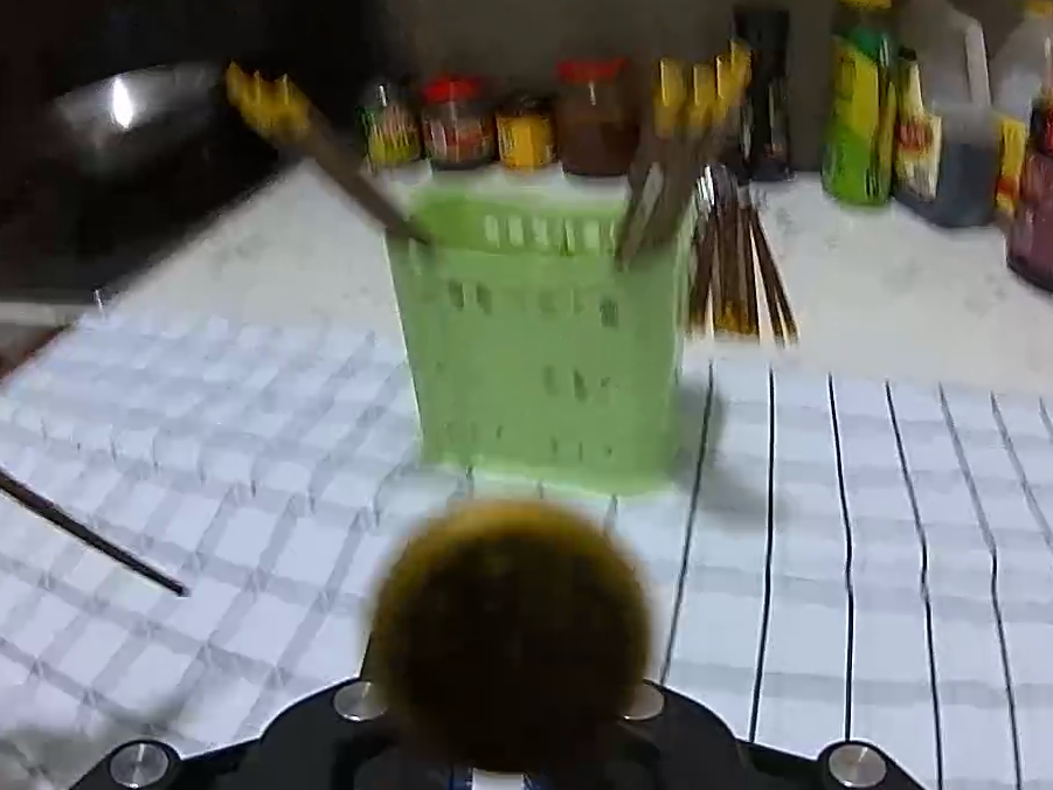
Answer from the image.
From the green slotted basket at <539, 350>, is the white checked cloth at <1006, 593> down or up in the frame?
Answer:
Down
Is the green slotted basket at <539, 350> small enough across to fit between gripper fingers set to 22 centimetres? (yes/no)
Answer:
Yes
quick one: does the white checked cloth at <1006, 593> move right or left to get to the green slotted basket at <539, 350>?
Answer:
Left
